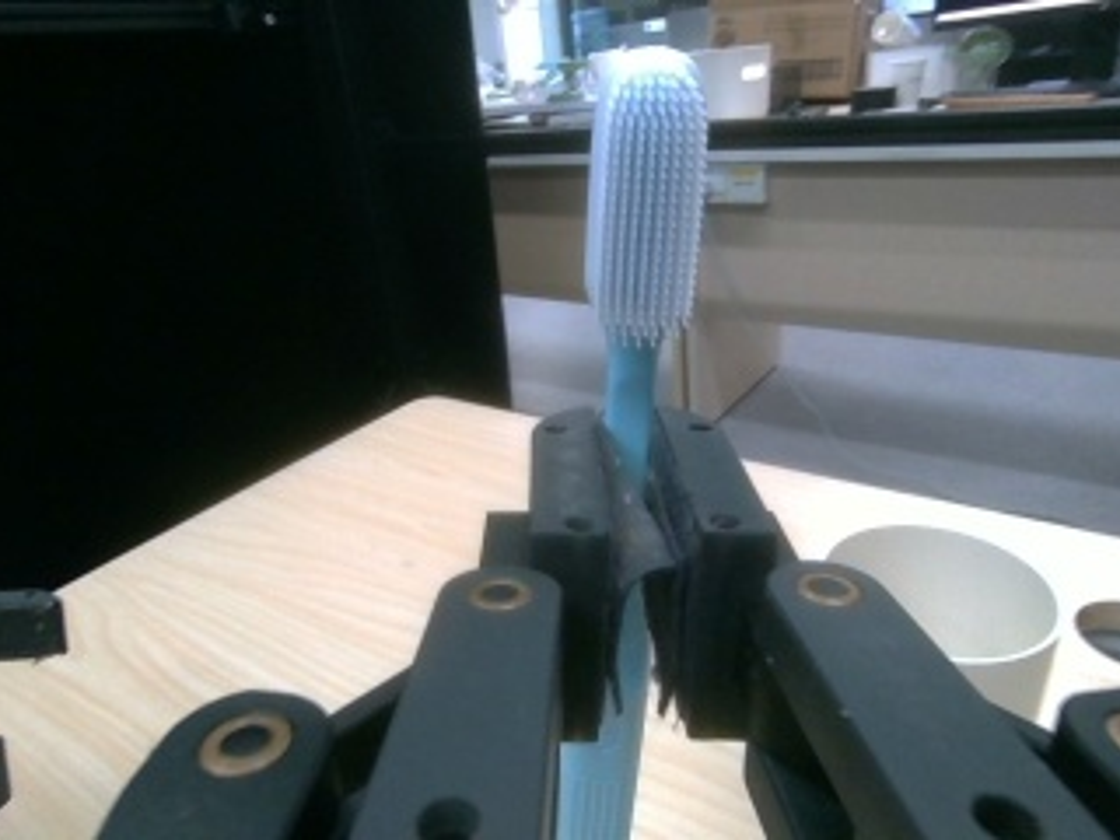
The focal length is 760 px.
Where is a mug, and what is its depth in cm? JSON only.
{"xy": [946, 607], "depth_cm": 28.2}
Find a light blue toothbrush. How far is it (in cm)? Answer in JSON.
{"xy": [645, 194], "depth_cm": 8.3}
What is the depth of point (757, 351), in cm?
216.2
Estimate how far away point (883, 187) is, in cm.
147.7
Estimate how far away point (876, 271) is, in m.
1.550
